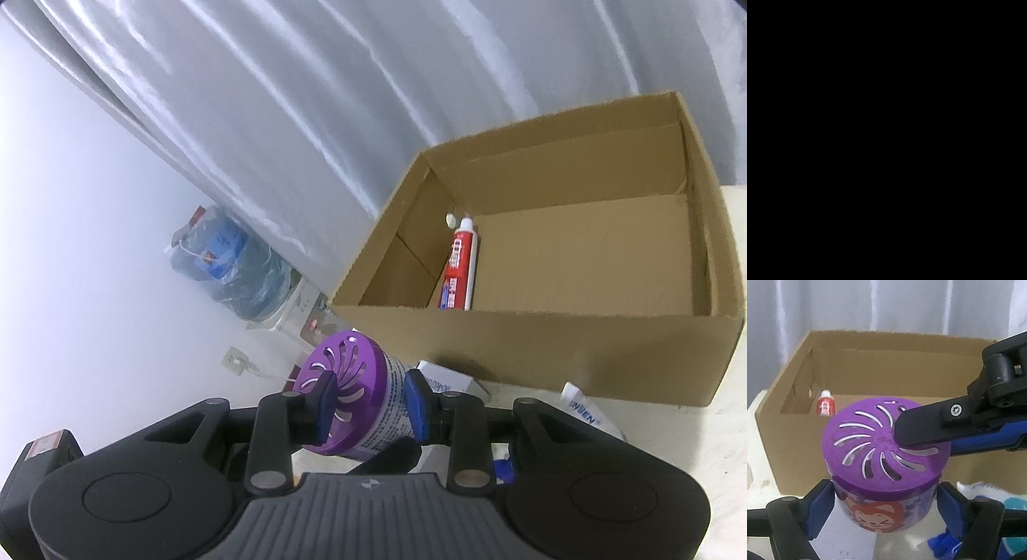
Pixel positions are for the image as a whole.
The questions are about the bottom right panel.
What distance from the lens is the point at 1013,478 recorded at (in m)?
0.307

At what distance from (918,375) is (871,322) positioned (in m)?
0.155

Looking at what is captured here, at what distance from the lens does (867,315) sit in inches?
19.88

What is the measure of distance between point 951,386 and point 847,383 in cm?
16.9

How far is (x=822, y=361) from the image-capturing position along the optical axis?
426 mm

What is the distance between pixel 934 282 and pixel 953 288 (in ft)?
0.121

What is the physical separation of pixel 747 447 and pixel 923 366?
0.956 feet

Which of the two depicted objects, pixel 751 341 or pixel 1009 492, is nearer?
pixel 1009 492

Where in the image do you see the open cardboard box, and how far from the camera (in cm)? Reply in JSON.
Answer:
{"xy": [886, 371], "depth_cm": 44.0}

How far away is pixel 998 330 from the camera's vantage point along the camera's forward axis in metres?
0.512

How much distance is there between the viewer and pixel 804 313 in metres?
0.513

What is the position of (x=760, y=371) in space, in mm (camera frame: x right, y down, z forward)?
(-267, -102, 544)

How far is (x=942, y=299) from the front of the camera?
480mm

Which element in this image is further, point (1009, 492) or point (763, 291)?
point (763, 291)

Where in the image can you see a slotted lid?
(882, 451)

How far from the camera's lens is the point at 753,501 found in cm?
27.6

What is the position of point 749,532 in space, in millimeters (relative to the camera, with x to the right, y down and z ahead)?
(-48, 39, 84)

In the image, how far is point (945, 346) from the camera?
16.69 inches
